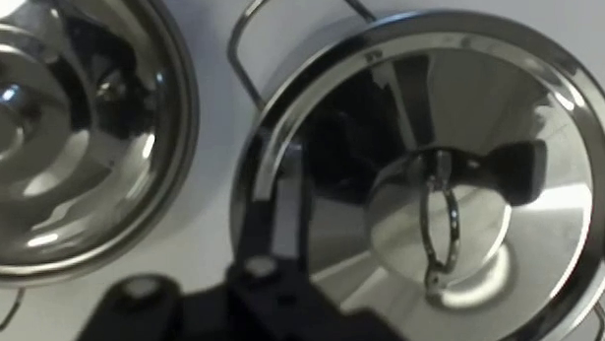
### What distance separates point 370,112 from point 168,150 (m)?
~0.063 meters

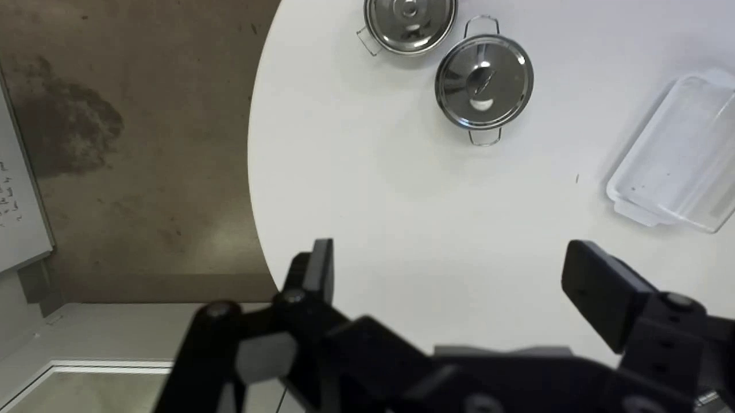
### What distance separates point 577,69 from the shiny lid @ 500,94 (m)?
~0.120 meters

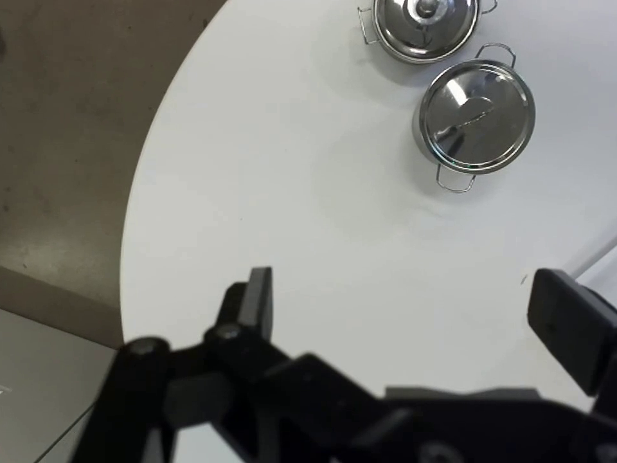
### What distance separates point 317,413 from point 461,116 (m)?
~0.380 meters

